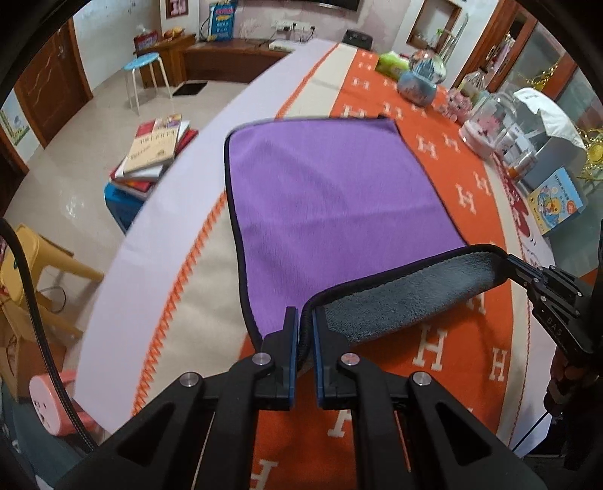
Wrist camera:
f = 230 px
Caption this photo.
Robot grippers fold a purple and grey cloth on a table in a home.
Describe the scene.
Black robot grippers are handling a purple cloth with a black edge and a grey underside, with one corner folded up. The cloth lies on a table covered by an orange and cream runner, with jars and other items toward the far right side. Behind the table is a room with a tiled floor, a wooden door, stools and a stack of books.
Which one is deeper in the image, the towel located at [324, 189] or the orange blanket located at [452, 181]?
The orange blanket
What depth does the camera see the spot at [463, 234] at, in metres?
~0.28 metres
How much distance separates the camera from the spot at [123, 143], in metres?
~1.20 metres
distance the towel located at [324, 189] and the spot at [364, 144]
Measure in metres.
~0.12 metres
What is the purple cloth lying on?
The purple cloth is lying on an orange and cream runner on the table.
